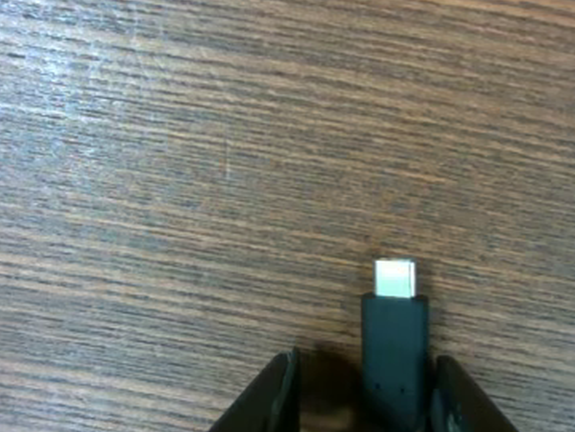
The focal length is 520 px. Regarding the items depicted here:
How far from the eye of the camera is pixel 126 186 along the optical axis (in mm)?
104

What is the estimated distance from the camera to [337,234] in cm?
9.9

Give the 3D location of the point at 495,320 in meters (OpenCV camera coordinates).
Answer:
(0.040, 0.020, 0.095)

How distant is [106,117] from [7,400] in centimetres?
5.7

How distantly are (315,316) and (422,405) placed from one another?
0.083 feet

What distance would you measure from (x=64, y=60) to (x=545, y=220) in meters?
0.097

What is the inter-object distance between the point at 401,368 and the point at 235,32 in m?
0.069

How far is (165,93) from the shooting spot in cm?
10.2

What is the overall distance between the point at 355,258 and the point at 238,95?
0.125ft

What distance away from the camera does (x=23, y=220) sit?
0.107 meters

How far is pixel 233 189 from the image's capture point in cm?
10.1

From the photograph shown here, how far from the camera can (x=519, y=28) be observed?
0.091m

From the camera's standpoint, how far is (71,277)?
0.350 feet

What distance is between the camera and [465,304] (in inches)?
3.77

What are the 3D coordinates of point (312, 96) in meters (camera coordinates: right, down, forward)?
(0.005, -0.023, 0.098)

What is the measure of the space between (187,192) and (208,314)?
0.92 inches

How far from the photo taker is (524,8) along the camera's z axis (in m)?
0.091

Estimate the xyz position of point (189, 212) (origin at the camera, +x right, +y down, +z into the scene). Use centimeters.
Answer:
(-1.8, -0.1, 10.3)
